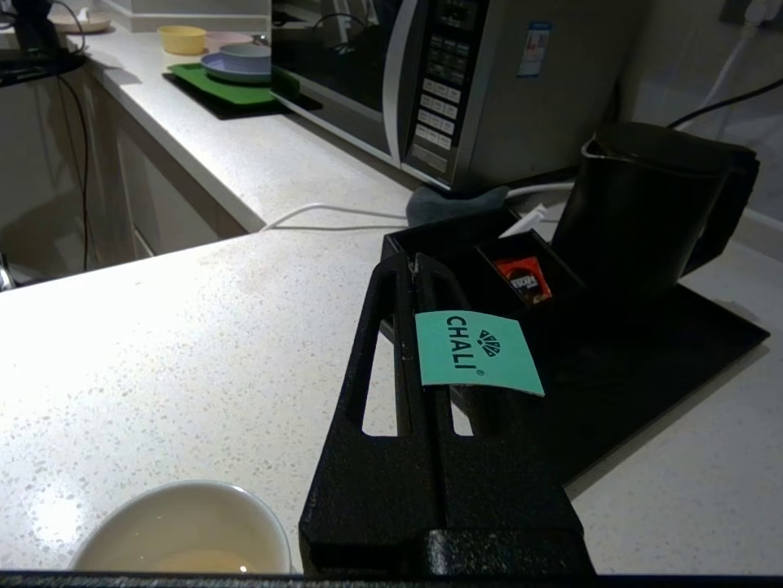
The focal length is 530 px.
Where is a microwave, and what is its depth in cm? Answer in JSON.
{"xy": [461, 84], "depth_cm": 61.9}
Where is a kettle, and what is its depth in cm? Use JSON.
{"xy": [664, 180], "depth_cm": 43.2}
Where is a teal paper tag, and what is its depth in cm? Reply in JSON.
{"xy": [472, 344], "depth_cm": 9.4}
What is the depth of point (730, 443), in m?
0.437
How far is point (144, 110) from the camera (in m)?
0.922
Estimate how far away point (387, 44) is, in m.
0.687
